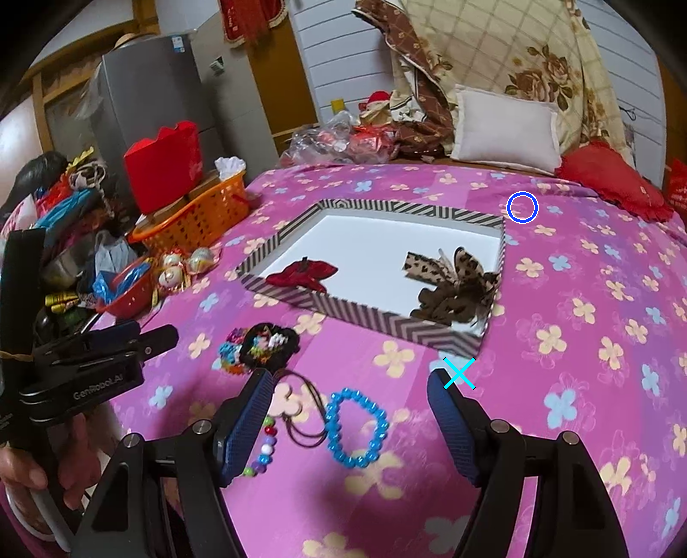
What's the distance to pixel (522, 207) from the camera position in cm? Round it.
~40cm
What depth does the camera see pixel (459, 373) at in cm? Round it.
~21cm
